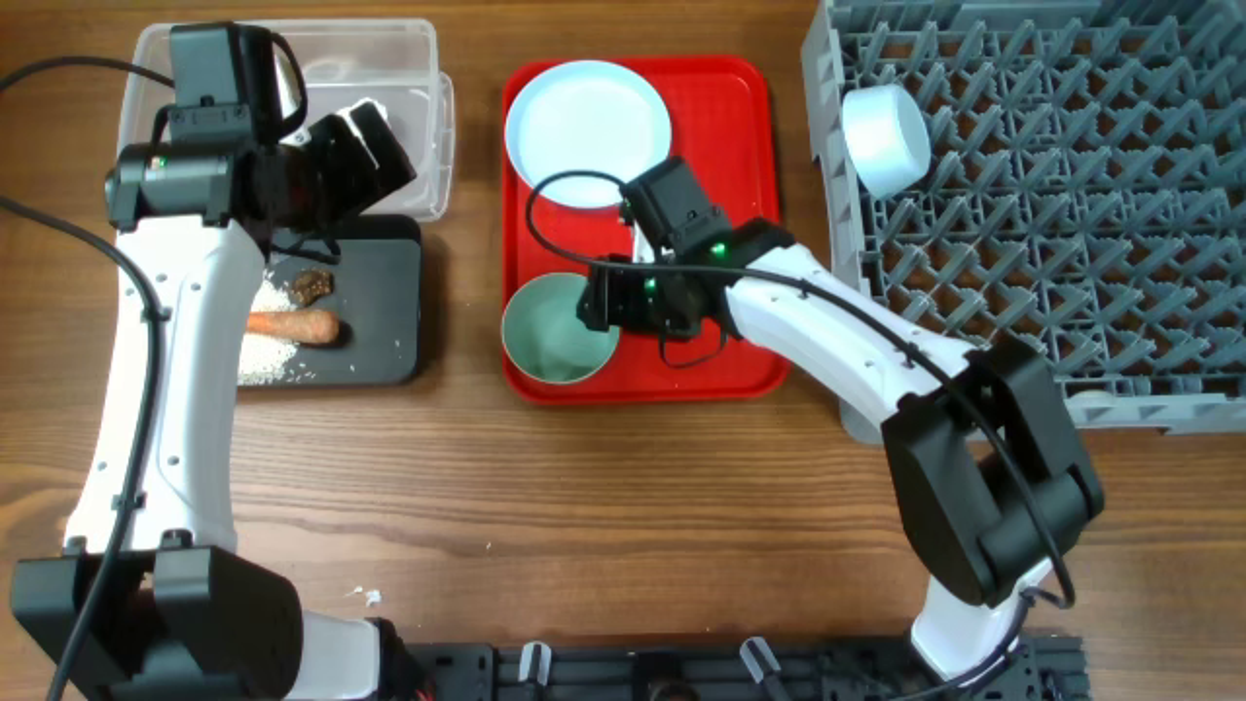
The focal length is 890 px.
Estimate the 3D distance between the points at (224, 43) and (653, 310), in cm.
38.7
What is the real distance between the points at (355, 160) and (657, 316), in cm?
27.9
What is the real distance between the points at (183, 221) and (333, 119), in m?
0.207
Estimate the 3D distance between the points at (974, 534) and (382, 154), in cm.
48.7
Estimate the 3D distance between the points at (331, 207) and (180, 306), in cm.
22.4
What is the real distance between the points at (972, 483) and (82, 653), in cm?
44.2
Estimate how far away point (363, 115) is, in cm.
67.5
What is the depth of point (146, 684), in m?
0.437
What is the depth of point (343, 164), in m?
0.657
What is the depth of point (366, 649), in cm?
66.3
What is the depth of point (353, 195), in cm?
66.1
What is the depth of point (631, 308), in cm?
78.7
